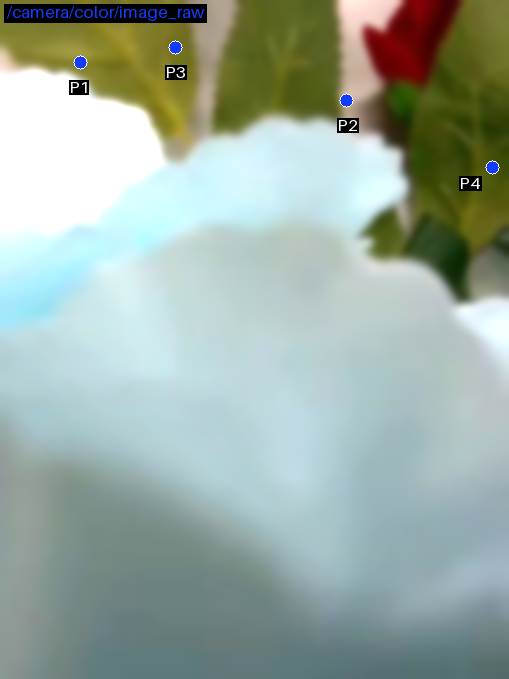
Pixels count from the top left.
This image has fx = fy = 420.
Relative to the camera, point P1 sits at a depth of 10.4 cm.
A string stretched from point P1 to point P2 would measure 8.5 cm.
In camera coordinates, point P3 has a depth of 10.5 cm.
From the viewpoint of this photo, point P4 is 11.1 cm away.
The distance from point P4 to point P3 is 8.9 cm.
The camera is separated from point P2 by 14.1 cm.
